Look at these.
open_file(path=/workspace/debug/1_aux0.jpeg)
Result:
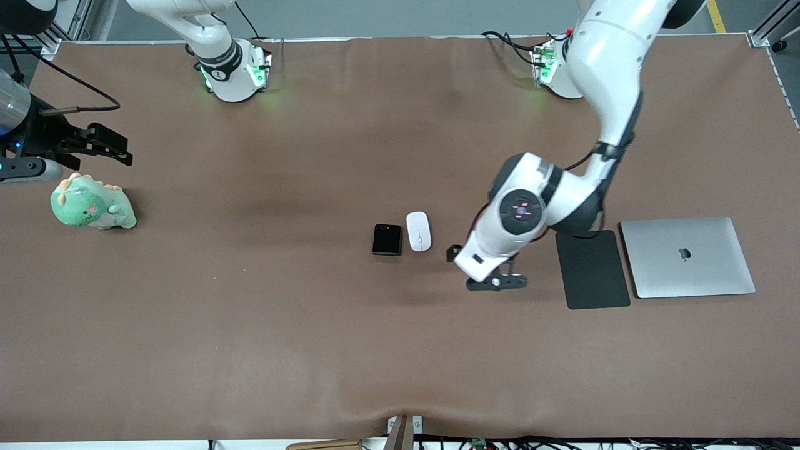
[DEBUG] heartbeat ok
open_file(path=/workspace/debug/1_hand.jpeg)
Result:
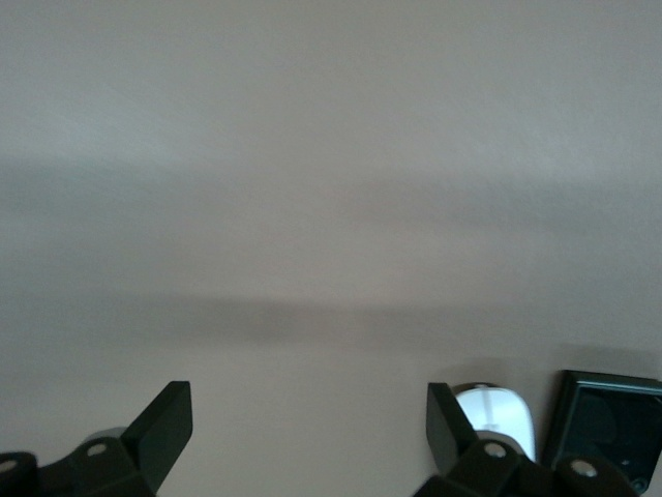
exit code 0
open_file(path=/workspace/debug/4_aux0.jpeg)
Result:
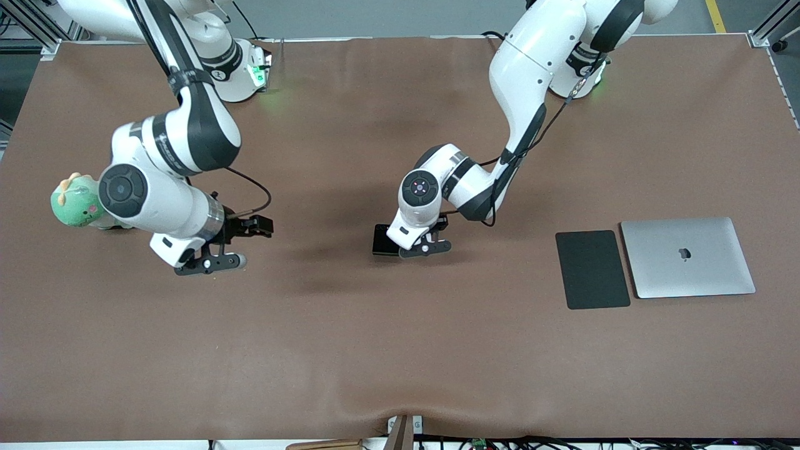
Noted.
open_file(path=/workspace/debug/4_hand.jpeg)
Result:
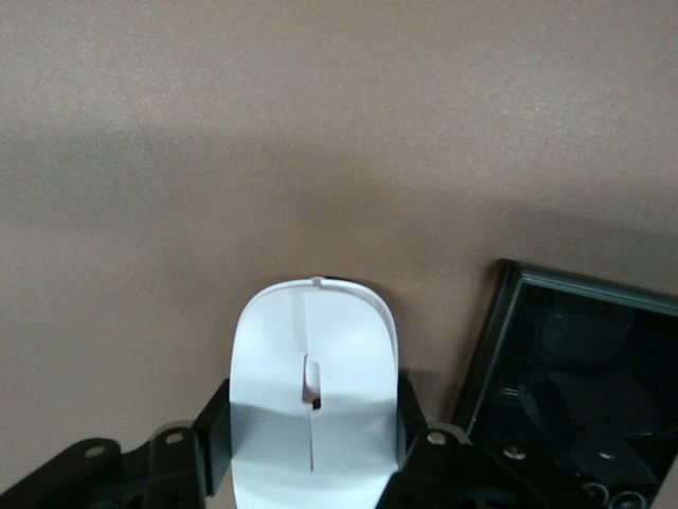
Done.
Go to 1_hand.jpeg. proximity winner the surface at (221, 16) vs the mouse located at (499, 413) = the surface at (221, 16)
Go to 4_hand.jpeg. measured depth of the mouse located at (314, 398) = 133 millimeters
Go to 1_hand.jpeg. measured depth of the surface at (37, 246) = 248 millimeters
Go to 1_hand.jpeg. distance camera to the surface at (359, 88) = 236 millimeters
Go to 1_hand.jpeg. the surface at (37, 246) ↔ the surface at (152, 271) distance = 72 millimeters
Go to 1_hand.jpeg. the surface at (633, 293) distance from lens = 270 millimeters
